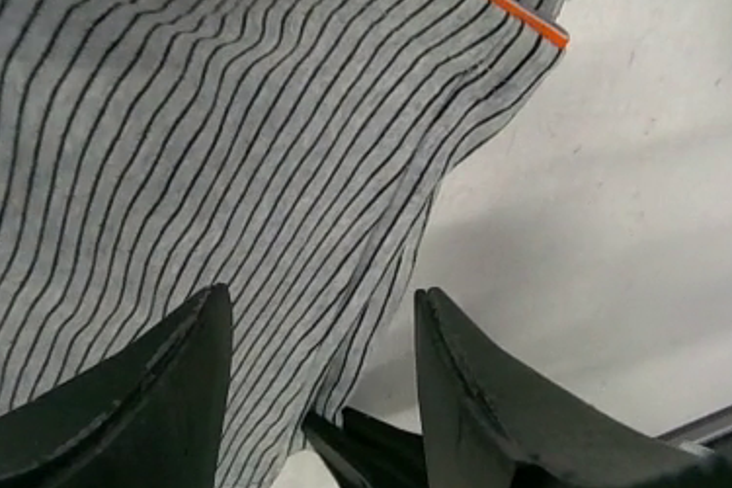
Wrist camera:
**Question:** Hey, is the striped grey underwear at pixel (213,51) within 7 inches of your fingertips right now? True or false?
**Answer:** true

